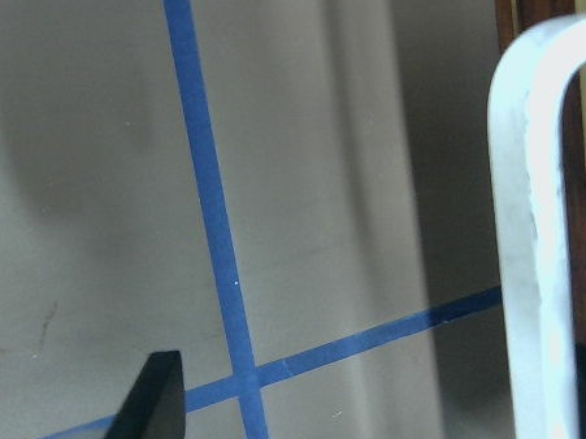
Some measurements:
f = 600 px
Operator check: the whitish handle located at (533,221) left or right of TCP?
Right
